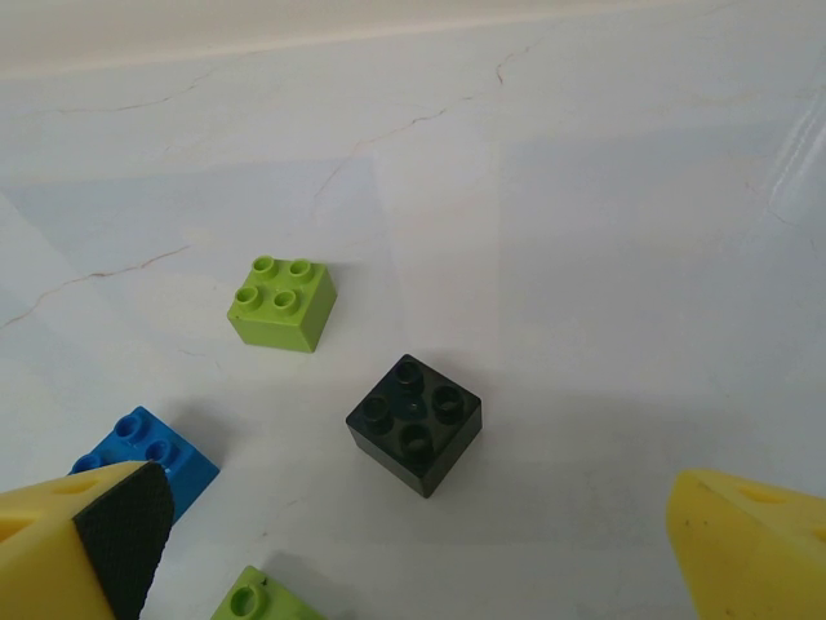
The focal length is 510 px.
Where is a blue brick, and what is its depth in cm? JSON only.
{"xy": [138, 438], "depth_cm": 16.3}
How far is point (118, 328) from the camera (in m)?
0.22
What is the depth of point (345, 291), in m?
0.22
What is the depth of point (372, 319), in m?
0.21
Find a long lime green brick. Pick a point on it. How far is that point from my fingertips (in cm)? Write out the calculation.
Where the fingertips would meet: at (417, 491), depth ≈ 9.4 cm
Long lime green brick: at (285, 300), depth ≈ 19.7 cm
Ahead = object depth - fingertip depth = 19.7 - 9.4 = 10.3 cm
Right of the fingertips ≈ -5.0 cm
Down from the fingertips ≈ -3.7 cm
Distance = sqrt(ahead^2 + right^2 + down^2) = sqrt(10.3^2 + (-5.0)^2 + (-3.7)^2) = 12.0 cm
